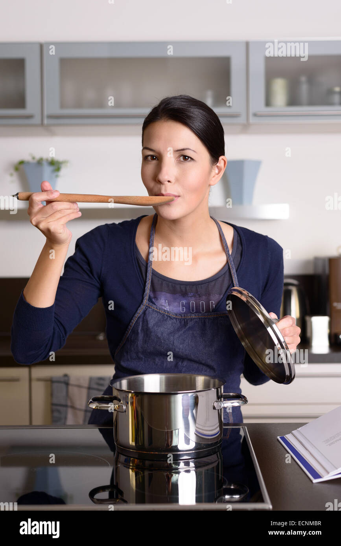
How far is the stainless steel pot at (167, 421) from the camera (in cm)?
83.2
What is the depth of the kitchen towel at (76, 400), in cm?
230.1
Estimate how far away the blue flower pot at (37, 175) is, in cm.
269.9
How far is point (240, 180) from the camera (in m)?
2.652
